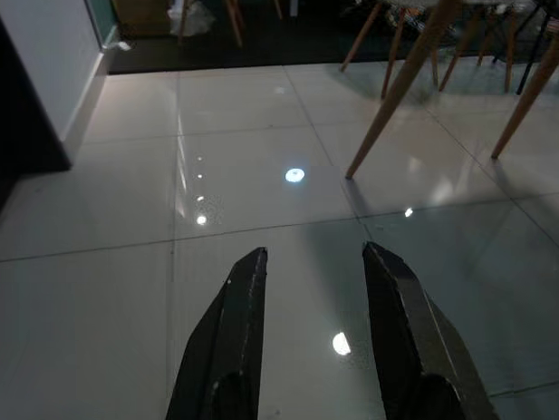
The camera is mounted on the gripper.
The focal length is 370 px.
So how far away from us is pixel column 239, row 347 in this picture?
approx. 7.2 centimeters

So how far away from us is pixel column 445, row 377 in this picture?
approx. 6.4 centimeters

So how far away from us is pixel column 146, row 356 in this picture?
approx. 73.2 centimeters

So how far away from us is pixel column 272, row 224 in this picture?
approx. 98.7 centimeters

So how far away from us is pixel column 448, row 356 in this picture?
approx. 6.8 centimeters

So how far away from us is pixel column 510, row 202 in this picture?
approx. 110.1 centimeters

